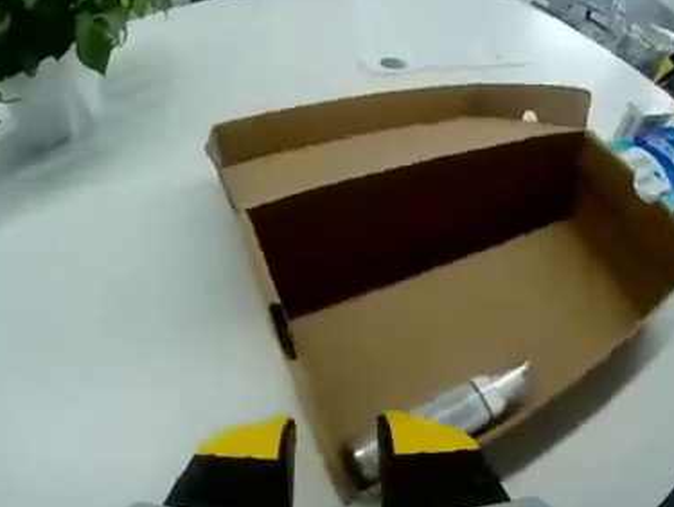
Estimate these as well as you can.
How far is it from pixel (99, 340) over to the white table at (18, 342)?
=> around 0.094 meters
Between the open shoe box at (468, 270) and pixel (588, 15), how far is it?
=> around 4.900 meters
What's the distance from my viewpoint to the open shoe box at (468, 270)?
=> around 0.282 meters
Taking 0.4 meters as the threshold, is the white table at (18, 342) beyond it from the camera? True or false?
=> false
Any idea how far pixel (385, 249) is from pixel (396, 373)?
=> around 0.086 meters
